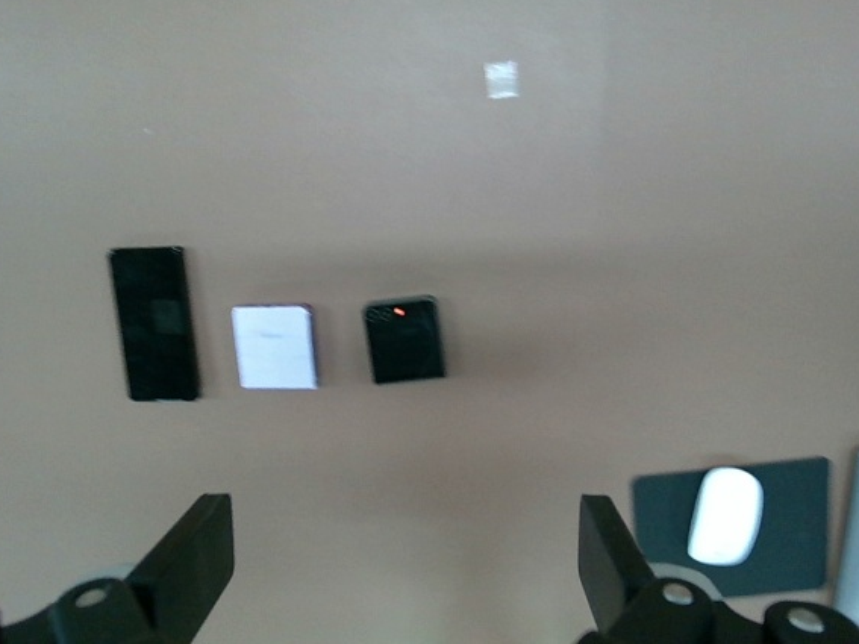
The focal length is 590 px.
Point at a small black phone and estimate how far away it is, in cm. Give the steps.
Pixel: (152, 294)
Edge pixels: (145, 247), (163, 399)
Apparent size = √((163 − 145)² + (399 − 247)²) = 153 px
True size ≈ 15.5 cm
Distance from the camera = focal length × true size ÷ apparent size = 590 × 15.5 ÷ 153 = 59.8 cm
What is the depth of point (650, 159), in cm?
53.5
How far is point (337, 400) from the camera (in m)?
0.596
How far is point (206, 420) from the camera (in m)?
0.604
